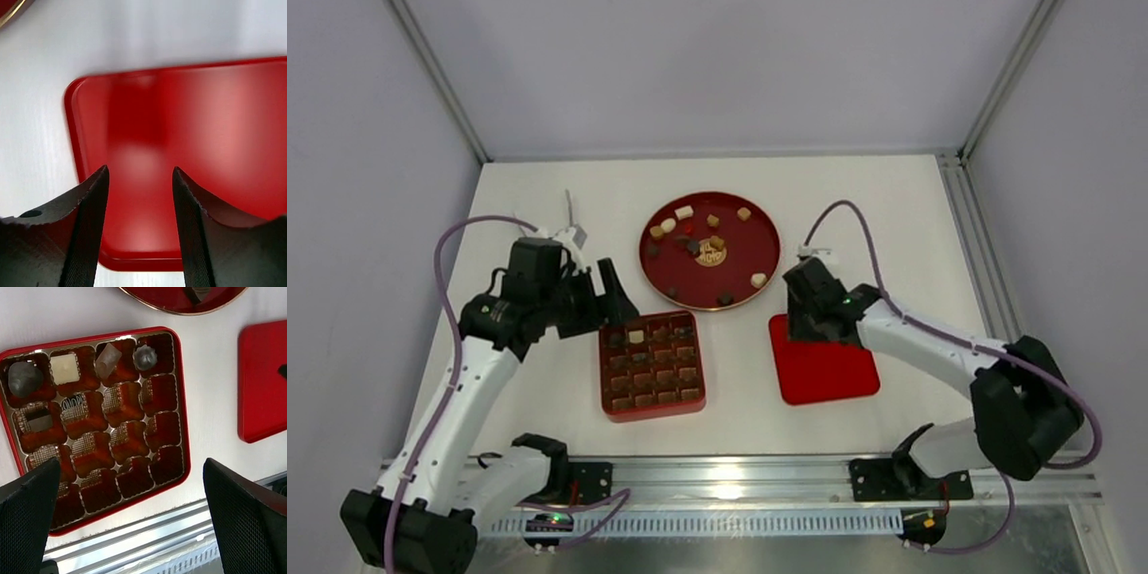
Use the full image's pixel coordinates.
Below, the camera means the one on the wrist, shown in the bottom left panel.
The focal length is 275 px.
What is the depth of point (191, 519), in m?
0.442
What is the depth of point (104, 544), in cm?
37.4
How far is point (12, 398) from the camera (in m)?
0.248
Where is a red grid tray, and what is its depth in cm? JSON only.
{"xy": [182, 427], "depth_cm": 31.9}
